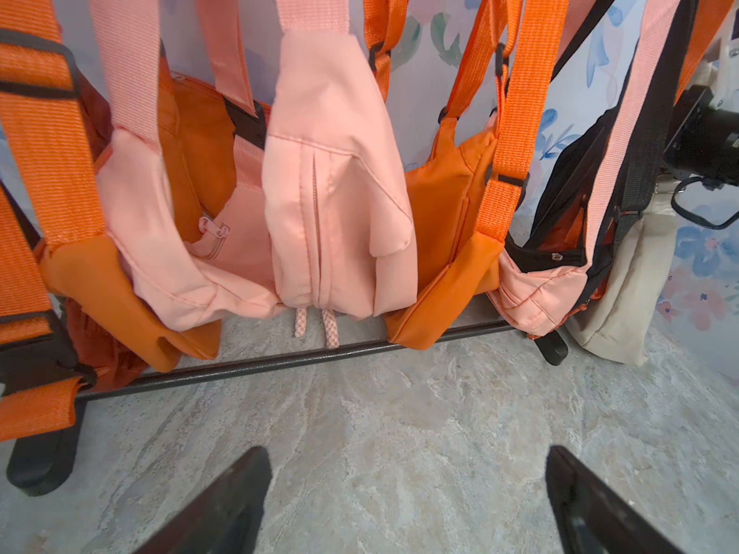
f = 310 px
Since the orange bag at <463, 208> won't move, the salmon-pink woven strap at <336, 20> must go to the right in the image to meet it.
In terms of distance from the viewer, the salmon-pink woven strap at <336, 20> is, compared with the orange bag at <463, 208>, closer.
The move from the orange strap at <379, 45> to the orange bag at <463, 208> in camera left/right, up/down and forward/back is 0.070 m to the right, 0.140 m down and 0.018 m back.
